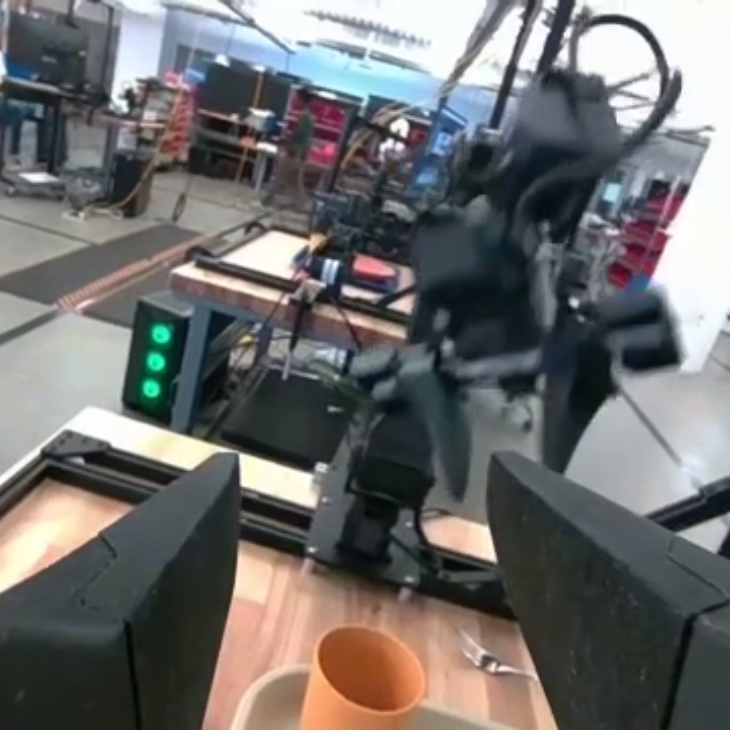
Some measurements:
1. How far forward is the cup seen at 368,680, measured from the fingertips along where the gripper points?
About 27.3 centimeters
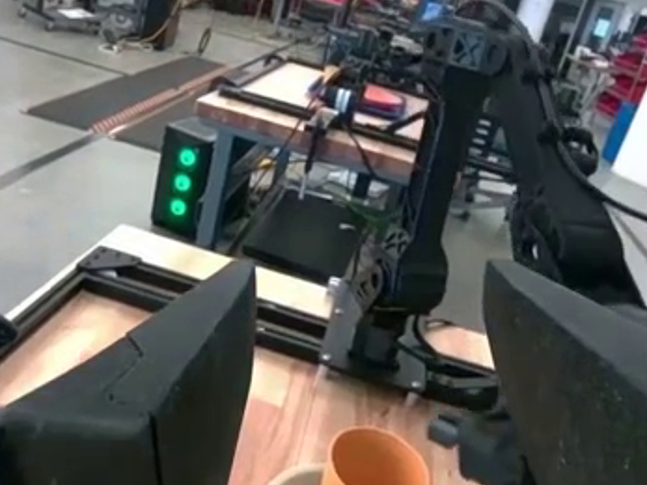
2. How far forward is the cup seen at 373,480, measured from the fingertips along where the gripper points?
About 26.3 centimeters
